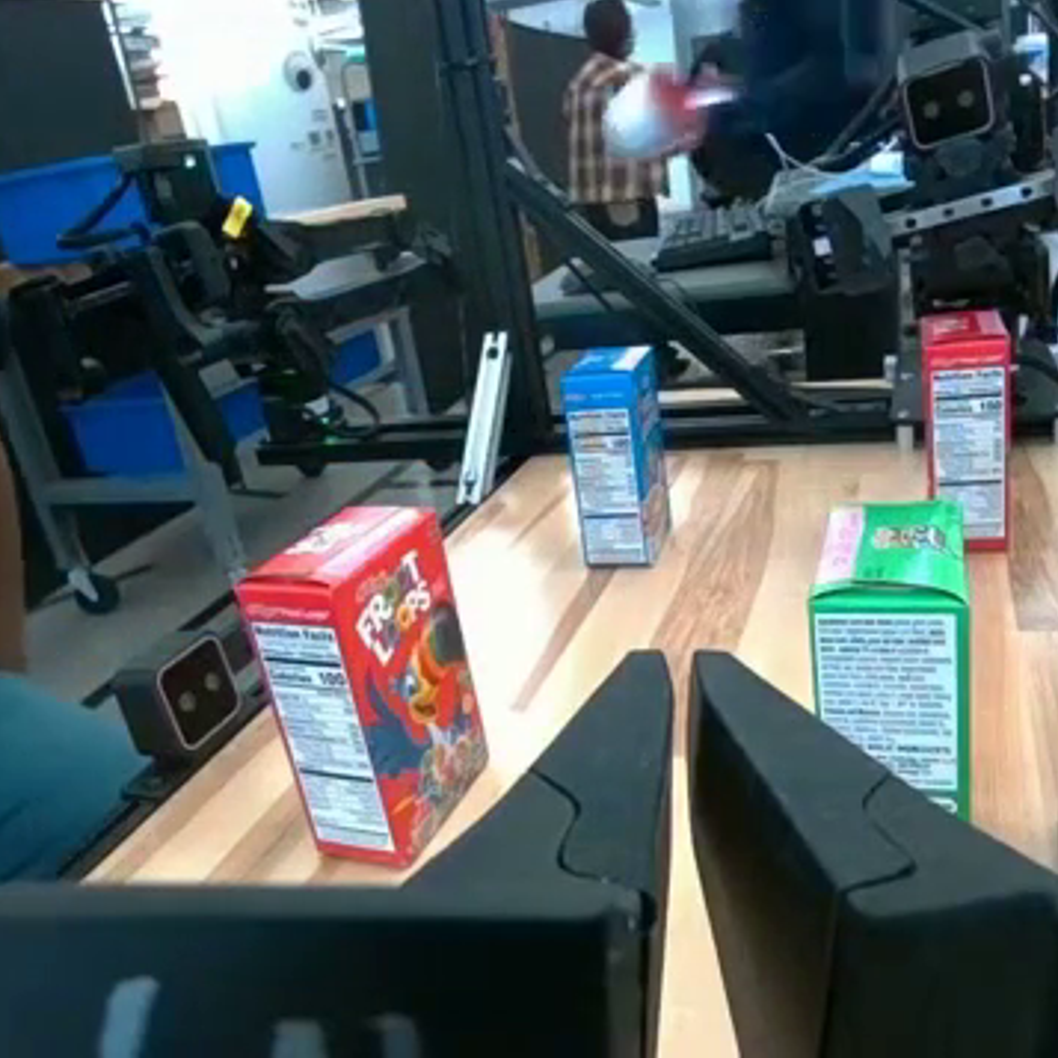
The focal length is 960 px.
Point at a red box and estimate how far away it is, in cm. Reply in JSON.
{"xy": [351, 614], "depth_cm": 32.9}
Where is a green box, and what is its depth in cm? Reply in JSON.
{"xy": [890, 626], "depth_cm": 25.7}
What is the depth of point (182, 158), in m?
0.808
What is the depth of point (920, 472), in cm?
64.8
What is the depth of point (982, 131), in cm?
52.6
